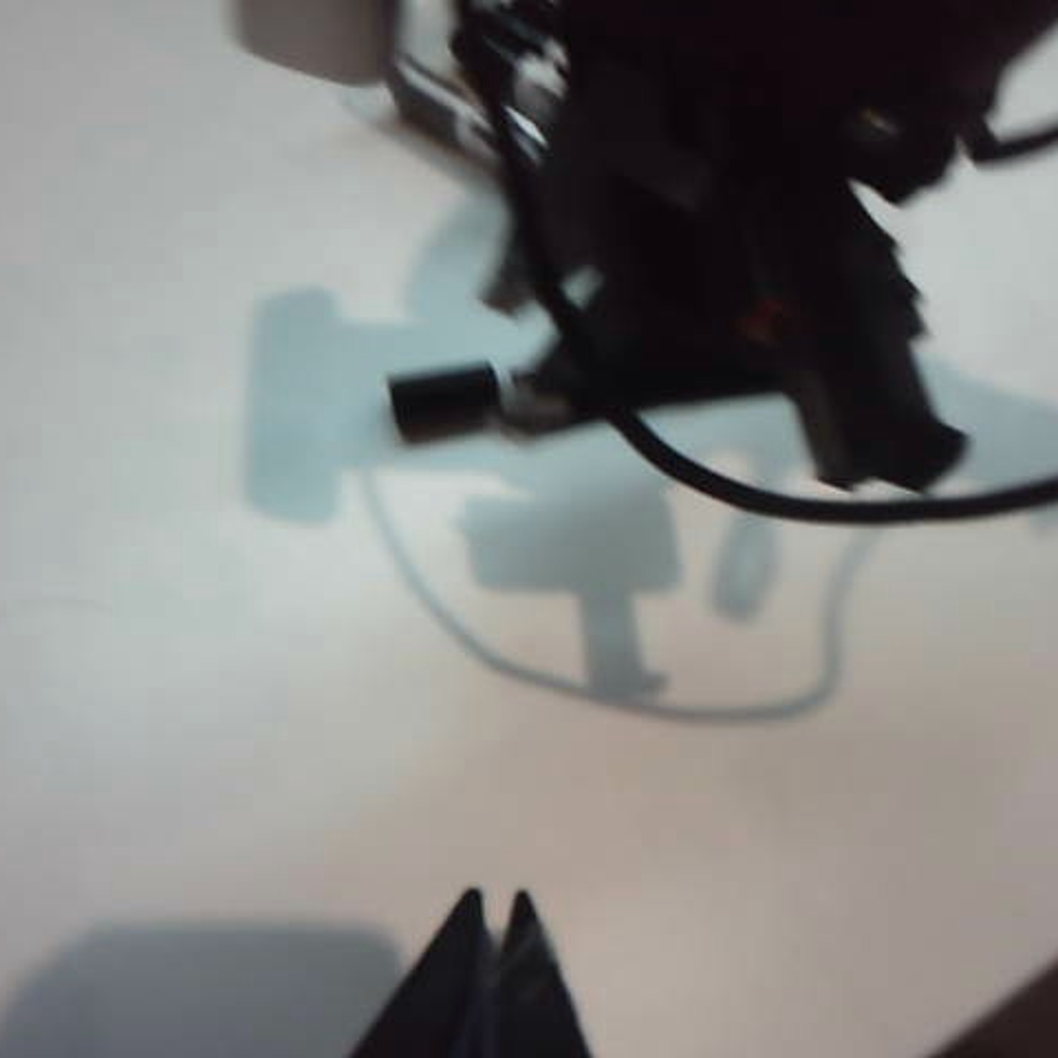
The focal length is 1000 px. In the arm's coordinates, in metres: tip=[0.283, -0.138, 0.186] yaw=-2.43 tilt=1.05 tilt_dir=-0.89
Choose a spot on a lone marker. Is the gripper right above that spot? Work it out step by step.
Lone marker: at (450, 404)
Going straight down, the gripper lands at: (503, 1050)
Error right in the picture ≈ -0.025 m
Error up in the picture ≈ 0.167 m
Picture right, in the arm's axes = (cos(yaw), sin(yaw)) = (cos(-2.43), sin(-2.43)) = (-0.757, -0.653)
Picture up, in the arm's axes = (-sin(yaw), cos(yaw)) = (0.653, -0.757)
Move = error right × picture right + error up × picture up = -0.025 × (-0.757, -0.653) + 0.167 × (0.653, -0.757) = (0.128, -0.110) m
New position = tip + move = (0.283, -0.138) + (0.128, -0.110) = (0.411, -0.248) m
Length of the move = √(0.128² + (-0.110)²) = 0.169 m
Lined up (within 0.02 m)? 0.169 ≥ 0.02, so no
